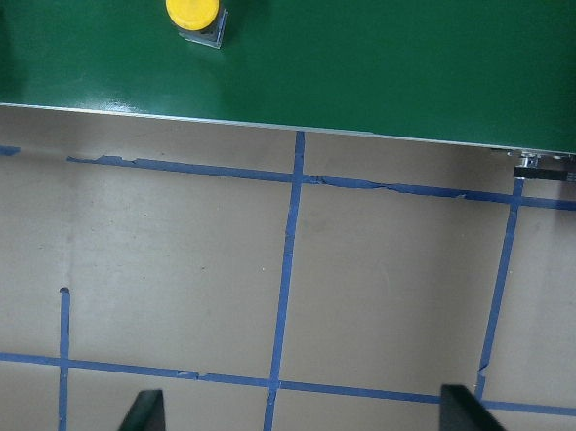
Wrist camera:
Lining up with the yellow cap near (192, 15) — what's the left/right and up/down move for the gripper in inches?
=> left: 2.7 inches / up: 8.1 inches
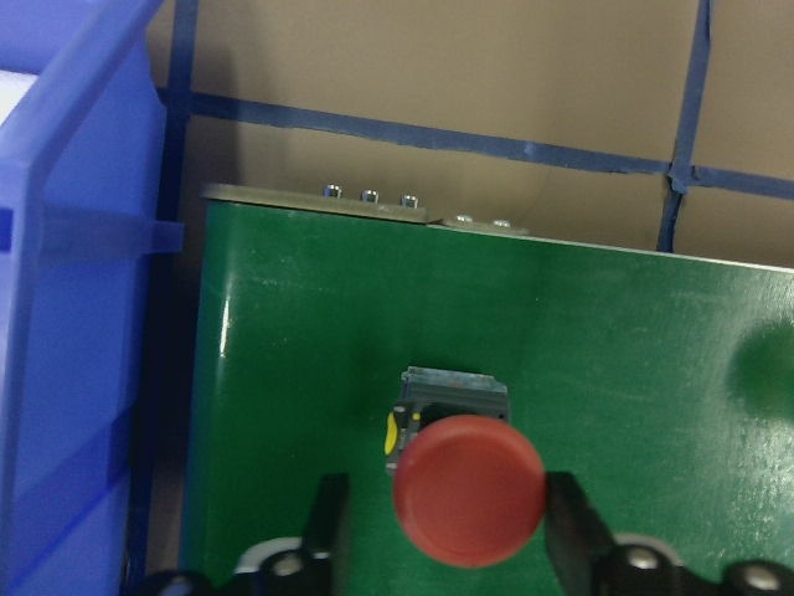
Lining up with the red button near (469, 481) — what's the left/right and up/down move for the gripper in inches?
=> right: 0.2 inches / up: 0.5 inches
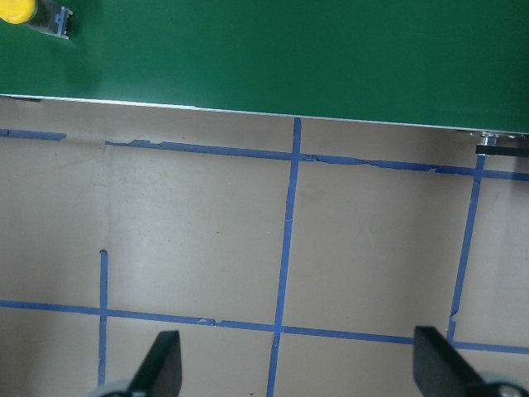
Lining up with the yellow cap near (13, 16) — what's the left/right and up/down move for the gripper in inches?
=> left: 9.6 inches / up: 8.0 inches
